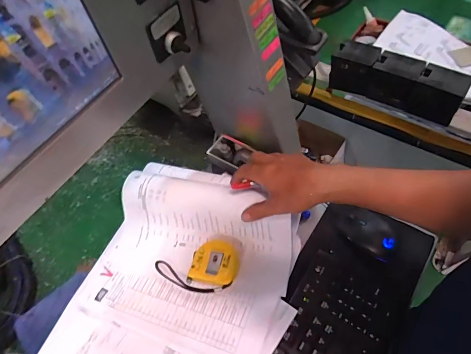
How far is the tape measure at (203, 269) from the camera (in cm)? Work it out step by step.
Edge pixels: (161, 276), (237, 245)
True span ≈ 12.8 cm
Span in the image = √((237 - 161)² + (276 - 245)²) = 82 px
Focal length ≈ 330 px
Depth = focal length · true span / span in the image = 330 · 12.8 / 82 = 51.5 cm
